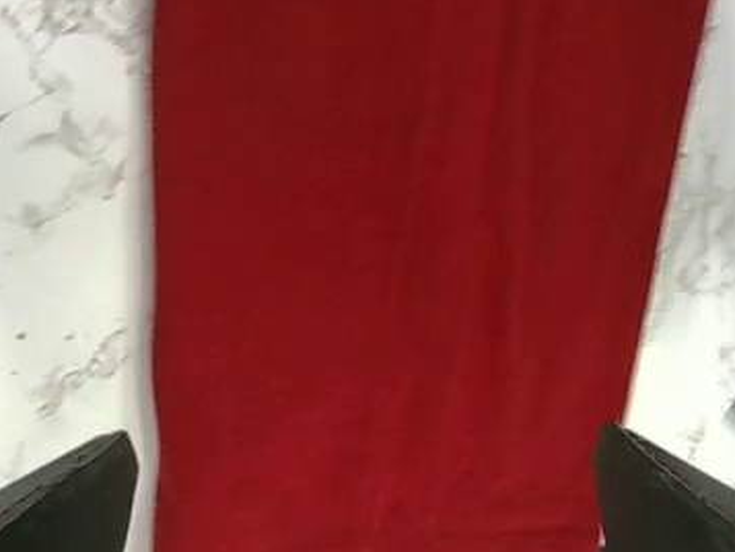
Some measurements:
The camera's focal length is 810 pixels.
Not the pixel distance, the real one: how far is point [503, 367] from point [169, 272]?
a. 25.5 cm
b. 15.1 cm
b. 15.1 cm

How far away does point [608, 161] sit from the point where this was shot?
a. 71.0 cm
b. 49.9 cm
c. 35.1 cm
c. 35.1 cm

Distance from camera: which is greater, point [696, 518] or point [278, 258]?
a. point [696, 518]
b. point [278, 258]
b. point [278, 258]

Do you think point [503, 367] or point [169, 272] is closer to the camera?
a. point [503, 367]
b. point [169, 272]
b. point [169, 272]

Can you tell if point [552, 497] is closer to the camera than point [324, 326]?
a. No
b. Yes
a. No

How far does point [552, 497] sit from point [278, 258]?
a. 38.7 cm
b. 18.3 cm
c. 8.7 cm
b. 18.3 cm

